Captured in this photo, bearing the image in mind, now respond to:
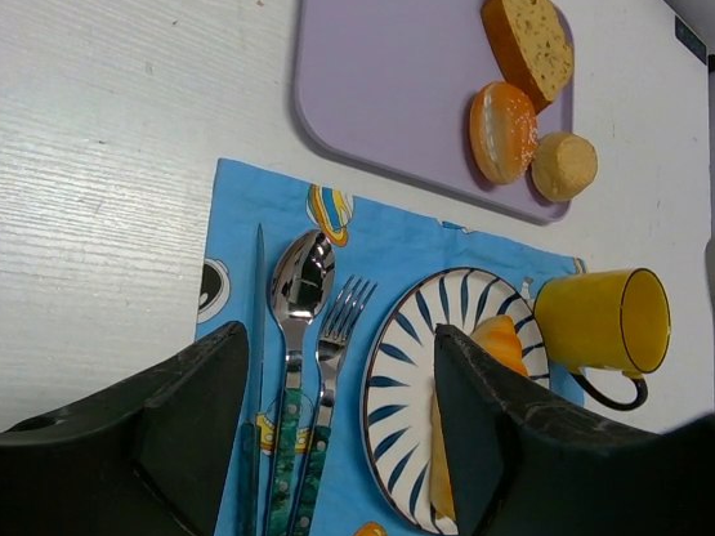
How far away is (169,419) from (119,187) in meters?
0.217

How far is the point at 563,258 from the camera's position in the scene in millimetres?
499

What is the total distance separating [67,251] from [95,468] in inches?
8.81

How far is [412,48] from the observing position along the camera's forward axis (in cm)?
39.9

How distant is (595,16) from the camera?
0.576 meters

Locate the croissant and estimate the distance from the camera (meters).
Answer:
[496,340], 0.391 meters

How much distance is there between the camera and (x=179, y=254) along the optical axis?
0.937ft

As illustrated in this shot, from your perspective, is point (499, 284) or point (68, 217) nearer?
point (68, 217)

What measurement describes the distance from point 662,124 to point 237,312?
24.77 inches

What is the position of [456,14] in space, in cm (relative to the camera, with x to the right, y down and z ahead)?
(8.4, -21.5, 43.1)

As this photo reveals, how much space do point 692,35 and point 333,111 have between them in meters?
0.680

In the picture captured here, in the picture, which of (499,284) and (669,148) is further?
(669,148)

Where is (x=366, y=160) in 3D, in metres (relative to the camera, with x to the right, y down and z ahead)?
(0.006, -0.075, 0.356)

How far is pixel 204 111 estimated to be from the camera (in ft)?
0.983

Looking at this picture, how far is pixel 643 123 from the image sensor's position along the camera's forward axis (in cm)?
62.7

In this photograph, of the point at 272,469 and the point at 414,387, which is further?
the point at 414,387

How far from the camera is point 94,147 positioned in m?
0.264

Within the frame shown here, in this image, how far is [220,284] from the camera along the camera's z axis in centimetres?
29.7
